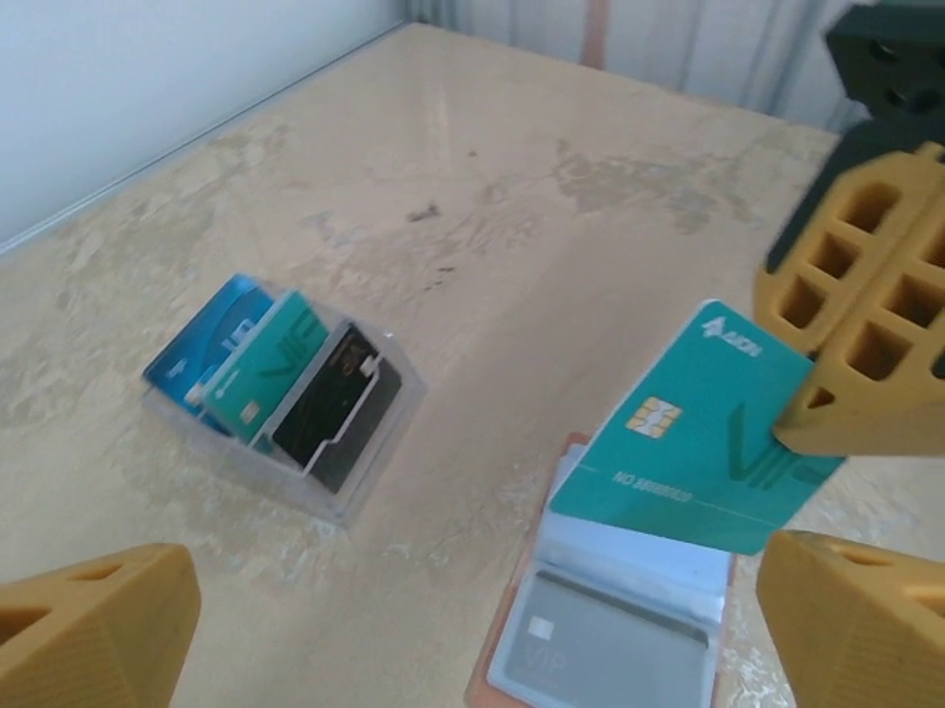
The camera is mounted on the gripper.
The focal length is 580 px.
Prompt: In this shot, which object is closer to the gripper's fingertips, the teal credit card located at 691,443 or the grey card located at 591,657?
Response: teal credit card

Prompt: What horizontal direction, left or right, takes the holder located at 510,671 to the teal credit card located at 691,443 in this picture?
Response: right

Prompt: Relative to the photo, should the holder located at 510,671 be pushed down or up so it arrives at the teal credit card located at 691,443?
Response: up

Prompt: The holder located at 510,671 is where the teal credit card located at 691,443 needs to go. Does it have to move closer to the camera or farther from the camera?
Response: farther

